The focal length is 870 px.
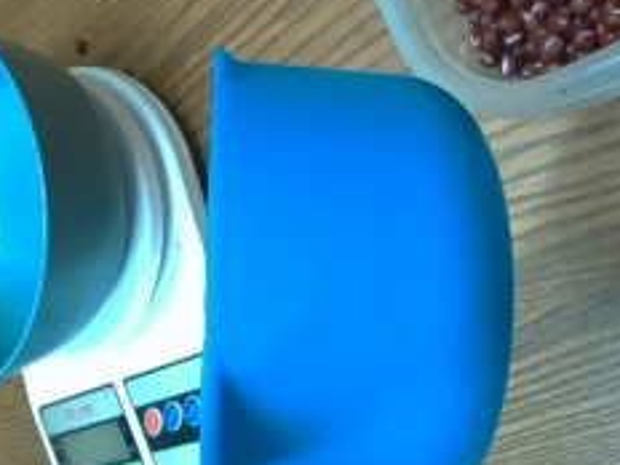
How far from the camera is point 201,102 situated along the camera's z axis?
41.0cm

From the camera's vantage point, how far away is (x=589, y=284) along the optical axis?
31.4 centimetres

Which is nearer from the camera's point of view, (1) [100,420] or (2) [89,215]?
(2) [89,215]

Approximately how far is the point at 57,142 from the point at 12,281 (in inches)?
5.24

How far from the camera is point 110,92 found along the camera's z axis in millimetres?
404

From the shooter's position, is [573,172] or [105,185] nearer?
[573,172]

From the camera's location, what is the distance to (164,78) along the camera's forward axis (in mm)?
425

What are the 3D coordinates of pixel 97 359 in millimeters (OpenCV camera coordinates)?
(-108, 64, 432)

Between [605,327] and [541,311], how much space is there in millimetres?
23

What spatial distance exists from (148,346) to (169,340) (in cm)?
1.5

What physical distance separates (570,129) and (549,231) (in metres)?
0.037

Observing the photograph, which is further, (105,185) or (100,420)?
(100,420)

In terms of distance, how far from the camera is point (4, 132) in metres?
0.430

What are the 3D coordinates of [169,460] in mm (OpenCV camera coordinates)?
(-69, 111, 415)

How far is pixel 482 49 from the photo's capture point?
0.278 metres

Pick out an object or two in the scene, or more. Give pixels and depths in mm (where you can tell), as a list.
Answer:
- scoop (367,289)
- scale (126,423): 428 mm

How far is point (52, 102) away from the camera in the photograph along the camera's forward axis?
0.343 metres

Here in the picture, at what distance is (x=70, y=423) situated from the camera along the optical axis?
1.482ft
